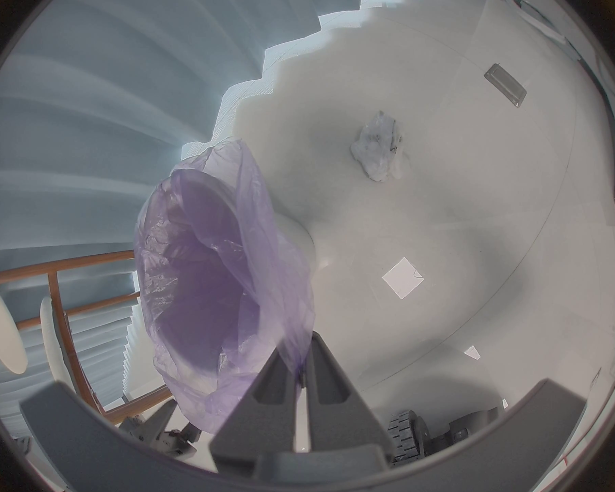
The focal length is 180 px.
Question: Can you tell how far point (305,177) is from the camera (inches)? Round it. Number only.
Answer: 14

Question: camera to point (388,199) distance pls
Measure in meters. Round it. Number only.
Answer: 0.31

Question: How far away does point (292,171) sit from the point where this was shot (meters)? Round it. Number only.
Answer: 0.37

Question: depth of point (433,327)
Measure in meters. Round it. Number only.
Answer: 0.29

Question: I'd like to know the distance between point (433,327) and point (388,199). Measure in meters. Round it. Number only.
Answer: 0.27

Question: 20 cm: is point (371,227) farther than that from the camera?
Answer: Yes.

